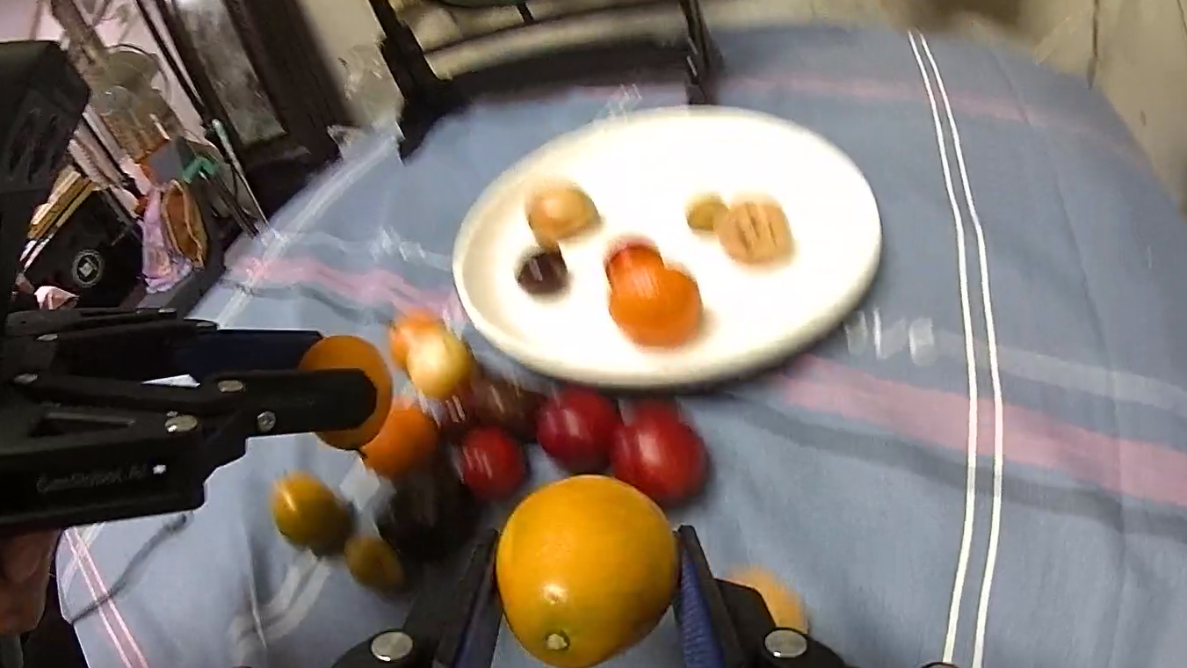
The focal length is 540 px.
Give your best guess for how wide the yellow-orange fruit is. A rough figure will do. 37 mm
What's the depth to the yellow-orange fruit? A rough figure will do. 93 mm
